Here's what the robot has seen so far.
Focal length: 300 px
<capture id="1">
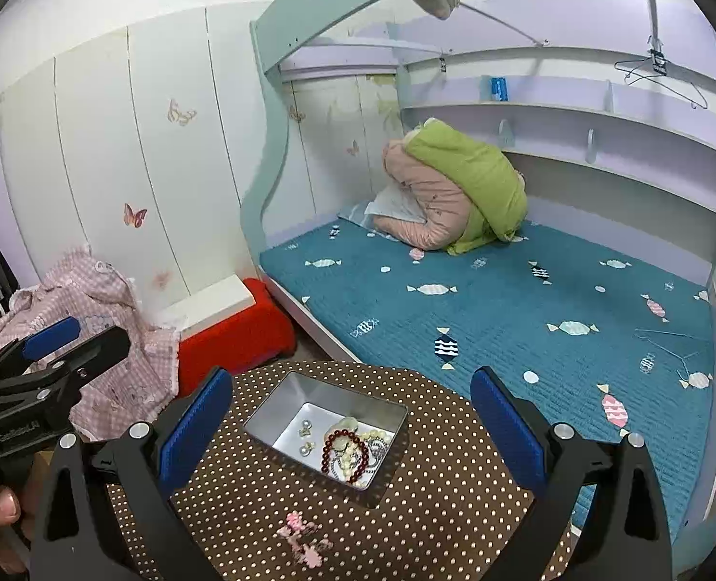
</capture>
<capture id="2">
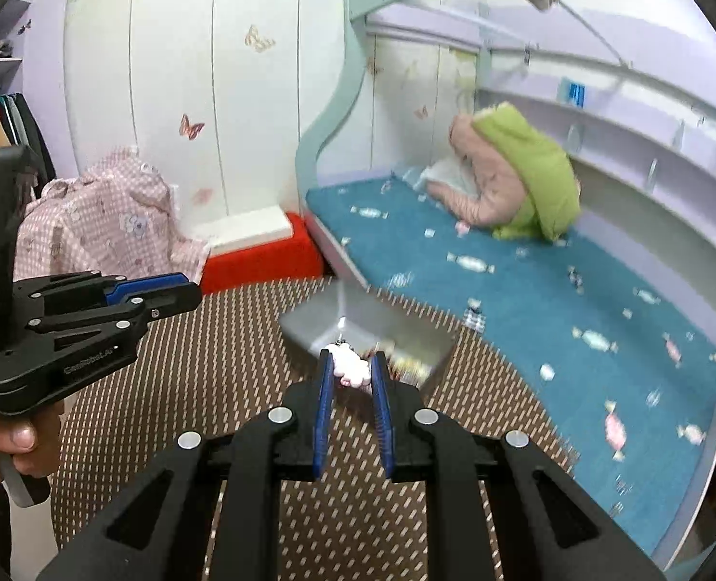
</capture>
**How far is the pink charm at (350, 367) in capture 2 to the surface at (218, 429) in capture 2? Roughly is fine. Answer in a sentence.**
From the pink charm at (350, 367) in capture 2 to the surface at (218, 429) in capture 2 it is 207 millimetres.

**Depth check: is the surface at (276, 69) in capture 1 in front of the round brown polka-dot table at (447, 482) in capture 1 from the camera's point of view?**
Nope.

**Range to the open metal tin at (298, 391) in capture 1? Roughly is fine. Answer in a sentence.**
The camera's distance to the open metal tin at (298, 391) in capture 1 comes out to 342 millimetres.

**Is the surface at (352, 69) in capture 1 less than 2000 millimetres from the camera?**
Yep.

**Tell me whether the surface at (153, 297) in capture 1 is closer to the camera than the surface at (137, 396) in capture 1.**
Nope.

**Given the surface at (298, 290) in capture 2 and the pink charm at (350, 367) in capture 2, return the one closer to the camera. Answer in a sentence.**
Of the surface at (298, 290) in capture 2 and the pink charm at (350, 367) in capture 2, nearest the camera position is the pink charm at (350, 367) in capture 2.

